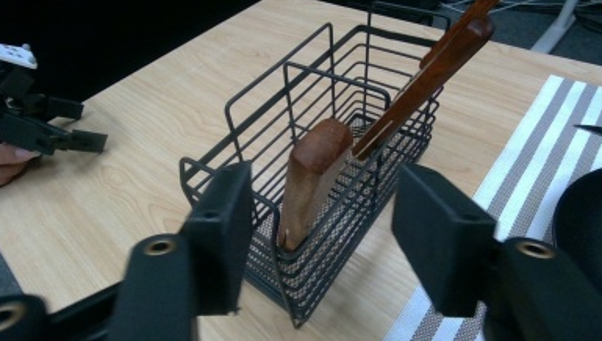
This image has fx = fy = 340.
Judging from the image, how far is the spot at (566, 216) from the spot at (82, 252) (mm)? Just the number.
419
Is it the spot at (158, 136) or the spot at (566, 216) that's closer to the camera?
spot at (566, 216)
For the log: distance between the spot at (185, 146) and the spot at (568, 165) (mm)? Just the number.
399
When you look at this picture and think about how far things are from the camera, which would you say is nearer, the spot at (82, 252) or the spot at (44, 202)?
spot at (82, 252)
Which of the two, the spot at (185, 146) or the spot at (86, 80), is further from the camera?
spot at (86, 80)
distance camera the spot at (568, 165)
Report lengths in mm. Just the number.
330
